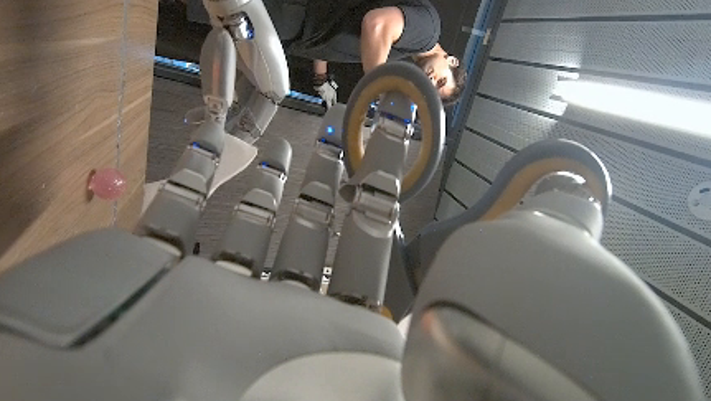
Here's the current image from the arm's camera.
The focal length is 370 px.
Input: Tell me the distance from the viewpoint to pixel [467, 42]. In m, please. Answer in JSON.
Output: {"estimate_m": 2.162}
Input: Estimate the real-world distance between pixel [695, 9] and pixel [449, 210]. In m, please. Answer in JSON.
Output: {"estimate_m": 1.405}
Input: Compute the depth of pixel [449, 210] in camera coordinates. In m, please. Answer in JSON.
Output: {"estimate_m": 2.356}
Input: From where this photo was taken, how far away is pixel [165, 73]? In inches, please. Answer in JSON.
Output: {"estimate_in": 70.4}
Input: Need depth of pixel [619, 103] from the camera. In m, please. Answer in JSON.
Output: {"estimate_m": 1.315}
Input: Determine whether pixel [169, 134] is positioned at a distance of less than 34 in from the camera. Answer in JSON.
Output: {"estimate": false}
